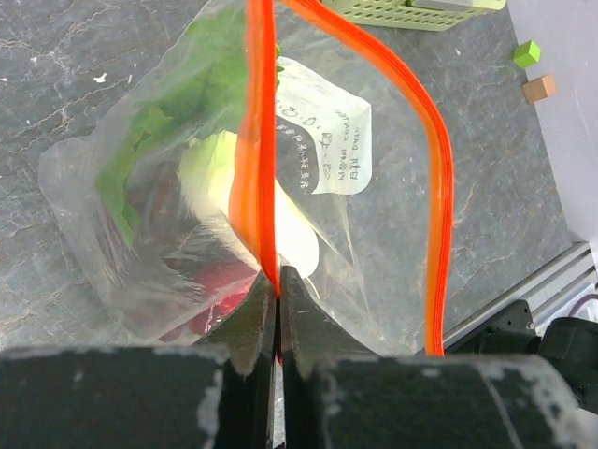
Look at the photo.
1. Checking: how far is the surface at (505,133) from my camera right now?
I'd say 586 millimeters.
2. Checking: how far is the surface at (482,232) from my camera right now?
I'd say 540 millimeters.
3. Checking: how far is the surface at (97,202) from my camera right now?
I'd say 302 millimeters.
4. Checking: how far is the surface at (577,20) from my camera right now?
I'd say 576 millimeters.
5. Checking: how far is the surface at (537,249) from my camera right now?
I'd say 602 millimeters.
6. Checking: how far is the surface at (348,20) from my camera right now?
I'd say 445 millimeters.
